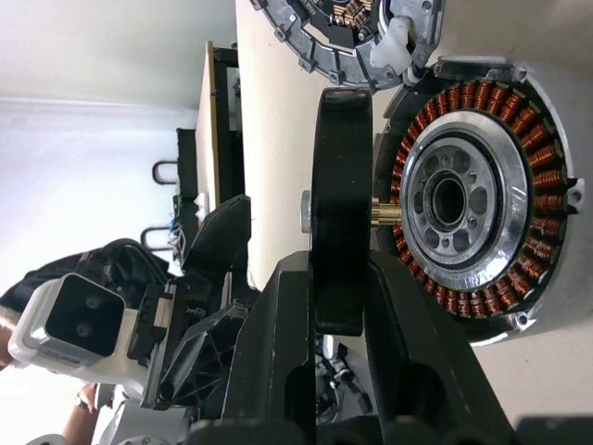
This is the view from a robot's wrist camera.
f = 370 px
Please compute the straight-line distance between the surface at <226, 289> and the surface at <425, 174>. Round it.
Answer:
13 cm
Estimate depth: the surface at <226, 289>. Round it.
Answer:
21 cm
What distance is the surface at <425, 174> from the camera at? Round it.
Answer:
14 cm
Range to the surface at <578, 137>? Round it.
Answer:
9 cm
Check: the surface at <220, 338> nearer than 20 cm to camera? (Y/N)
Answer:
Y
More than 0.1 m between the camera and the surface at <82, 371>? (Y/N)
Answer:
Y
